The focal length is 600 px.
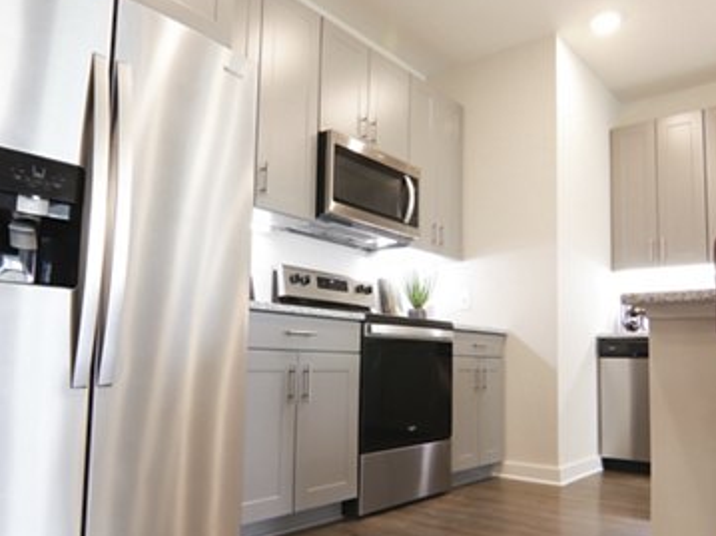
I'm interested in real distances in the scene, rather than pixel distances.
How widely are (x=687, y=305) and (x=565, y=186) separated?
2194mm

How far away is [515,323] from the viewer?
12.7 feet

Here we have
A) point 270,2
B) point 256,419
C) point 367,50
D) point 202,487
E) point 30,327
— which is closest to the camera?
point 30,327

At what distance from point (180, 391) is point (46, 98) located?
877 millimetres

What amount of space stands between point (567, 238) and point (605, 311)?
0.91 metres

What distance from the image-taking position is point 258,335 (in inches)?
91.6

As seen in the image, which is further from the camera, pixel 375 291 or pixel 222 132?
pixel 375 291

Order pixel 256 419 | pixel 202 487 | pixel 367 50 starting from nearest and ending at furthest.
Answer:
pixel 202 487, pixel 256 419, pixel 367 50

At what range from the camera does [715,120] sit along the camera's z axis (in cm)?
434

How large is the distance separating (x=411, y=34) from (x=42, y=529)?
11.8 ft

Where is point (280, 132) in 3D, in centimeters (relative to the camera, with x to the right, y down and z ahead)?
(-37, -65, 296)

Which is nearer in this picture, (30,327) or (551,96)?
(30,327)

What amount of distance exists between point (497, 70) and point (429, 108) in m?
0.62

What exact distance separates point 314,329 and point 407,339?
664 mm

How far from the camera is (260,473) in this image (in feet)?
7.46

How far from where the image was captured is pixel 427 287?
13.5 feet

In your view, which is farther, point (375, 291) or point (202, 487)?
point (375, 291)

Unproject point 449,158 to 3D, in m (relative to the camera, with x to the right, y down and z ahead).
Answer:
(0.64, -0.75, 4.19)

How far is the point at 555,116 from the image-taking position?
3909 mm

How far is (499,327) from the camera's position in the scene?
12.9 feet

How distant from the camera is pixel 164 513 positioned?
5.70 feet

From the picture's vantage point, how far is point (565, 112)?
404cm

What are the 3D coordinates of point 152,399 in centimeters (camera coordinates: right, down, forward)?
(-60, 39, 174)
